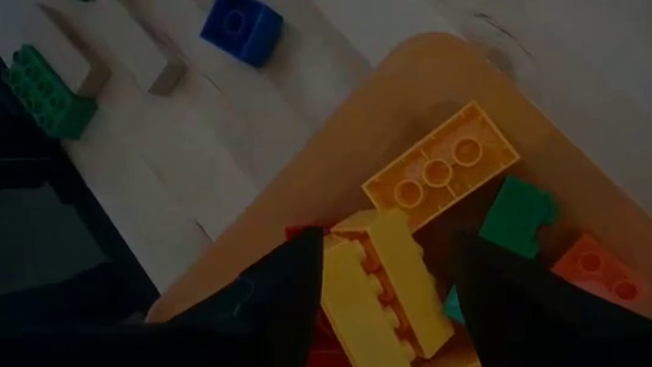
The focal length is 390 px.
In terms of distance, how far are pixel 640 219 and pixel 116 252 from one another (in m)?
0.31

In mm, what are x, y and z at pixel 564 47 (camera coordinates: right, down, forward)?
(110, -62, 171)

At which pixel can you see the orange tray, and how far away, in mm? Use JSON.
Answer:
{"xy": [440, 57], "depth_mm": 192}

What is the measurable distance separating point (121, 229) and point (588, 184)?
28.3 centimetres

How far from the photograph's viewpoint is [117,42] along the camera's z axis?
0.26 m

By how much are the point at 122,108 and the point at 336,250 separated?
0.661 feet

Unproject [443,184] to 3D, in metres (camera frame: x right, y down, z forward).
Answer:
(0.052, 0.001, 0.172)

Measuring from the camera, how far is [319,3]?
21.8cm

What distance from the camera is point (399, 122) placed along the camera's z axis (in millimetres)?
202

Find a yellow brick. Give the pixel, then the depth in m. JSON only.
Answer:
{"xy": [364, 316], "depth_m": 0.158}

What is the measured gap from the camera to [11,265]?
32.2 centimetres

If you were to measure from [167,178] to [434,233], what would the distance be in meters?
0.17

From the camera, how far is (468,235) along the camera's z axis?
0.10 metres

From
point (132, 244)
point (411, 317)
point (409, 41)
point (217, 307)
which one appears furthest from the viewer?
point (132, 244)

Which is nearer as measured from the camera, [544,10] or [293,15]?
[544,10]

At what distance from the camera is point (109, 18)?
26.5 centimetres

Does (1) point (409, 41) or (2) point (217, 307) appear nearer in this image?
(2) point (217, 307)

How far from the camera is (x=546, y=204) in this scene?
0.498 ft

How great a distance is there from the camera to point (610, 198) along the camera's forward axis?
0.17 metres
